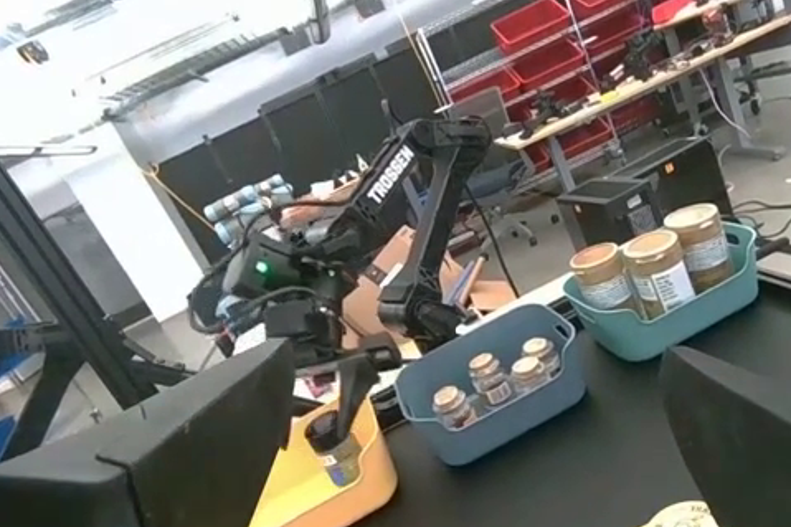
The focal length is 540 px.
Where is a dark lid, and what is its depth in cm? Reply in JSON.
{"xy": [321, 432], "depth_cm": 54.7}
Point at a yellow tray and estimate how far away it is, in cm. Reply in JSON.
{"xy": [281, 524], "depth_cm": 53.4}
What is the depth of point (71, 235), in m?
4.60
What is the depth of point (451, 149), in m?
0.74
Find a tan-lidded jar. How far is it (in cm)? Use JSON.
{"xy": [696, 220], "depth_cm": 59.9}
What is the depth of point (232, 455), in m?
0.08
